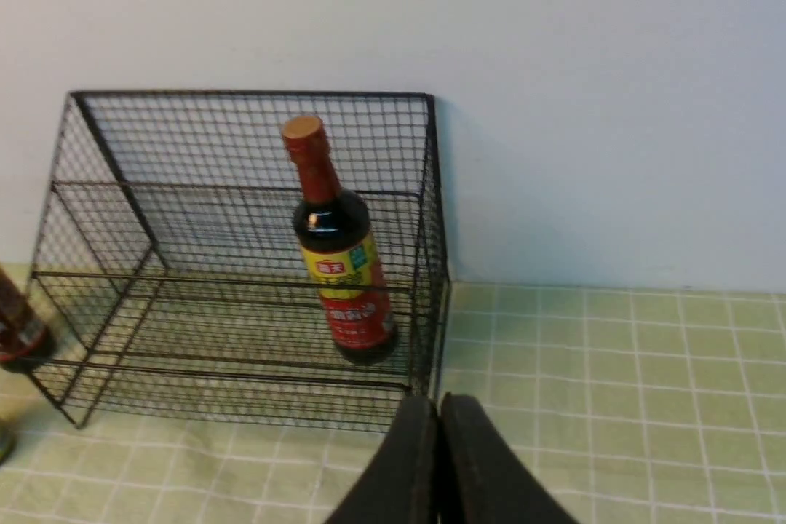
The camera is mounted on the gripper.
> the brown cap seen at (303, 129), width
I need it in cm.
Around 2.9 cm
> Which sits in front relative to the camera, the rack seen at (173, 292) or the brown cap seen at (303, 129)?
The brown cap
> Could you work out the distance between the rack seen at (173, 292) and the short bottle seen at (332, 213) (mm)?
Around 370 mm
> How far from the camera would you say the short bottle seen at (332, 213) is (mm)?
Around 521 mm
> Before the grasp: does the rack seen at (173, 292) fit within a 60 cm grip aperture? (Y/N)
Y
